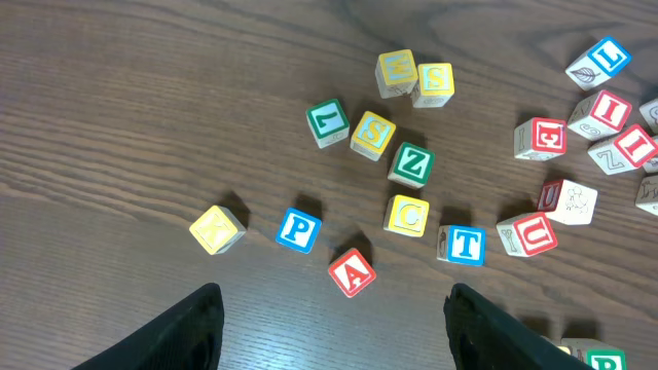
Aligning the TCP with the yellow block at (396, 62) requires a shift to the right.
